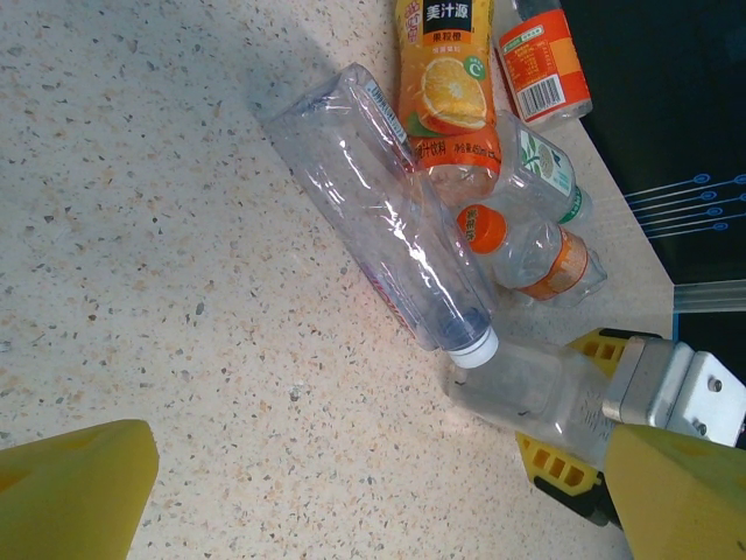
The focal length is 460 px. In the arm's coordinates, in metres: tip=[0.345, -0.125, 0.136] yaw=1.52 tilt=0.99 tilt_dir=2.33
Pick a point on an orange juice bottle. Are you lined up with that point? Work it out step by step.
Orange juice bottle: pixel (443, 82)
Going straight down, the gripper lands at: (154, 401)
Gap right in the picture ≈ 0.121 m
Gap up in the picture ≈ 0.171 m
Picture right, in the arm's axes = (cos(yaw), sin(yaw)) = (cos(1.52), sin(1.52)) = (0.051, 0.999)
Picture up, in the arm's axes = (-sin(yaw), cos(yaw)) = (-0.999, 0.051)
Move = gap right × picture right + gap up × picture up = 0.121 × (0.051, 0.999) + 0.171 × (-0.999, 0.051) = (-0.165, 0.130) m
Goal = tip + move = (0.345, -0.125) + (-0.165, 0.130) = (0.180, 0.005) m
Distance to move = √((-0.165)² + 0.130²) = 0.210 m
Lined up (within 0.02 m)? 0.210 ≥ 0.02, so no
